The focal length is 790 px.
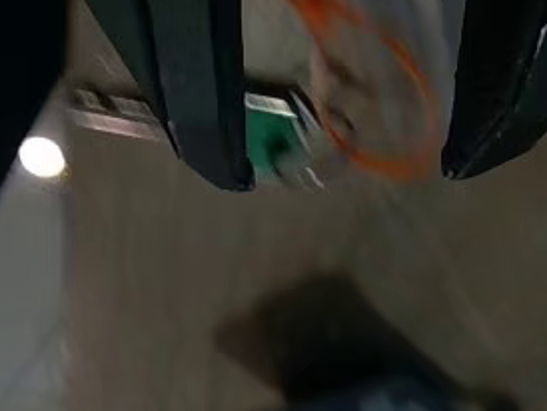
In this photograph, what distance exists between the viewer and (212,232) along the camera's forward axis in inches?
8.65

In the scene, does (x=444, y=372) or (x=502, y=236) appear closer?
(x=502, y=236)

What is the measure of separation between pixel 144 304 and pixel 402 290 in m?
0.079

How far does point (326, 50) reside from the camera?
17.7 centimetres

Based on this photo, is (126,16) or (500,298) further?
(500,298)

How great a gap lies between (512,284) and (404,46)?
102mm

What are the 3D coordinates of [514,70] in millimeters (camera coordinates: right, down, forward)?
(26, -14, 86)

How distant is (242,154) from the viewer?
0.097 metres

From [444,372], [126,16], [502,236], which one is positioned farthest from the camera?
[444,372]

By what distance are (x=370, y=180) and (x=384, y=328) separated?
7.0 cm

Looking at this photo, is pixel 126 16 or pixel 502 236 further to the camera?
pixel 502 236

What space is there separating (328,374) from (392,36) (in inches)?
5.48

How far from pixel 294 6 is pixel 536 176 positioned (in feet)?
0.280

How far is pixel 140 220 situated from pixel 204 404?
0.100 meters

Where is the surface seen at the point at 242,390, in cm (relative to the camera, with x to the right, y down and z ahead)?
(-1.1, 6.7, 28.0)

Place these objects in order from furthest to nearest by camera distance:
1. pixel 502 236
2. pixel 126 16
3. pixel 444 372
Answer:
pixel 444 372, pixel 502 236, pixel 126 16

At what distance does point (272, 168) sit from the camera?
20.3 cm

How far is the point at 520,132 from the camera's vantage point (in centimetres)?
9.4

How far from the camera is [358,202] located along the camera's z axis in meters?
0.214

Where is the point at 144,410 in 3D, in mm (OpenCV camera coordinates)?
(-47, 76, 288)

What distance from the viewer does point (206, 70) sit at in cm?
8.2

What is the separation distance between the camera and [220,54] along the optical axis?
81 millimetres

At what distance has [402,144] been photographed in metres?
0.200
